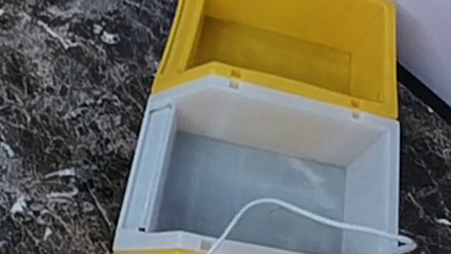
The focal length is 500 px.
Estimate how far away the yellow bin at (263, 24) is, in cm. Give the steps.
Physical span ~ 17.9 cm
Edge pixels: (176, 20), (395, 45)
Span in the image = sqrt((395 - 176)**2 + (45 - 20)**2) = 220 px
Distance = focal length * physical span / span in the image = 500 * 17.9 / 220 = 40.7 cm
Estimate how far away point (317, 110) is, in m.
0.346
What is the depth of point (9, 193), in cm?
32.9
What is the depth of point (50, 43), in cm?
39.0
